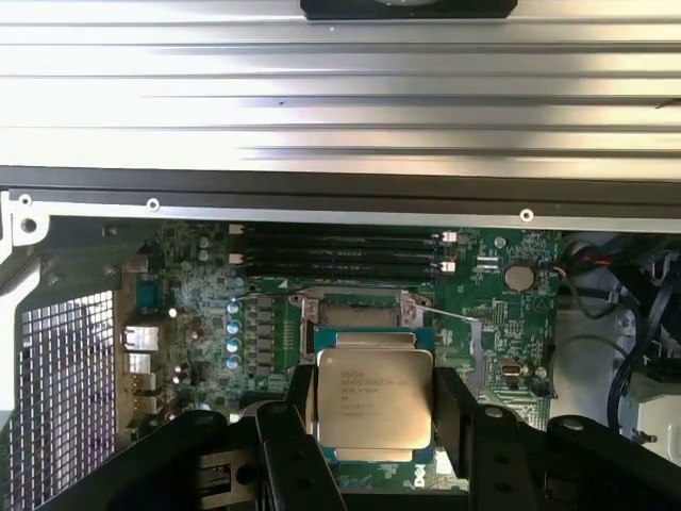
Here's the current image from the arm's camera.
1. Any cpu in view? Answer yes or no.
Yes
